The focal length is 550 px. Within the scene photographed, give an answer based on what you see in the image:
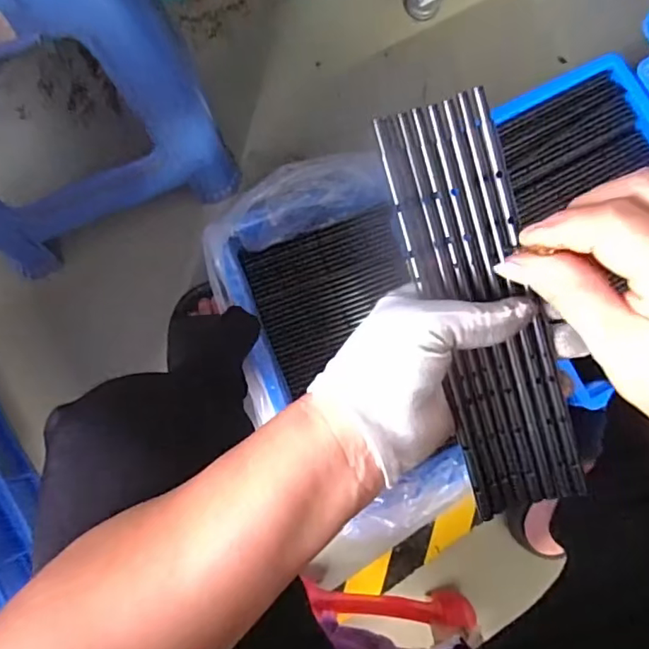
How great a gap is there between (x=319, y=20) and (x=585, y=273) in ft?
2.575

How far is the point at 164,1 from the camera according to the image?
84.4 centimetres

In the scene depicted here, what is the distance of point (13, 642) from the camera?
0.241 m

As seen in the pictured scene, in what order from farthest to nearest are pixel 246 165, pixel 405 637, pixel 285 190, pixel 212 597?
pixel 246 165, pixel 285 190, pixel 405 637, pixel 212 597

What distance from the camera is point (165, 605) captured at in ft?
0.788

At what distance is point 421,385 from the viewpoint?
256 mm

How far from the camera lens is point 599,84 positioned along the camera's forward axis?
2.515 feet

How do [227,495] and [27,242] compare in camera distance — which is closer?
[227,495]

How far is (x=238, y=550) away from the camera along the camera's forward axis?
9.59 inches

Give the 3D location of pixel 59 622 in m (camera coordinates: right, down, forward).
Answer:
(-0.116, 0.131, 0.240)

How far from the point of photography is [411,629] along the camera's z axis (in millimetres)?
647

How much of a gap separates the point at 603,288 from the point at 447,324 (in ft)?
0.222

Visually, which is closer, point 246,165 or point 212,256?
point 212,256

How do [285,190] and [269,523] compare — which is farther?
[285,190]

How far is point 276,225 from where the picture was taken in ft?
2.336

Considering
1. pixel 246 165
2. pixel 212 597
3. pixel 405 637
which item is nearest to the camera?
pixel 212 597

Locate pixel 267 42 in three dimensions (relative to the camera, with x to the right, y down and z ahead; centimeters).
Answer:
(-8.8, -43.5, 84.1)

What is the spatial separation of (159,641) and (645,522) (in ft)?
1.238

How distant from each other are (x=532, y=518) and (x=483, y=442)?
1.552 feet

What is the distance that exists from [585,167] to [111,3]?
648 mm

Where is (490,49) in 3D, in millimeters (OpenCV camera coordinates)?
(263, -437, 866)

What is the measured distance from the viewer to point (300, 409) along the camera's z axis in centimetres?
26.2
